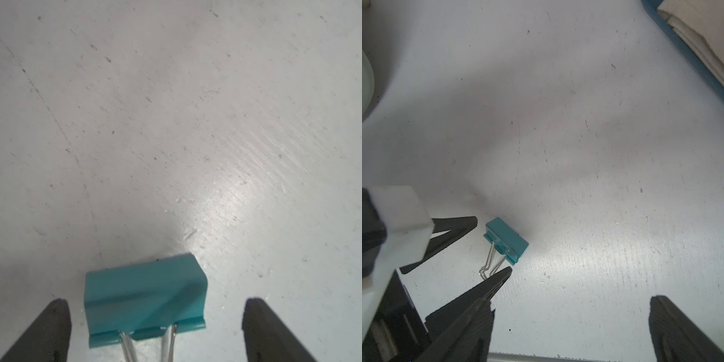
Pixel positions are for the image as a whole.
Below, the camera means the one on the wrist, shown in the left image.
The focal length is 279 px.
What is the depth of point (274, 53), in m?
0.140
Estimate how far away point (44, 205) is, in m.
0.120
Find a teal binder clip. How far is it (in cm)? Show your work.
Location: (143, 295)
Edges: (88, 328), (204, 313)
Span in the image = sqrt((204 - 88)^2 + (328 - 313)^2) = 117 px
Real span ≈ 4.5 cm
Distance from the camera = focal length * real span / span in the image = 279 * 4.5 / 117 = 10.7 cm
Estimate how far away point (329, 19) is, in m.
0.145
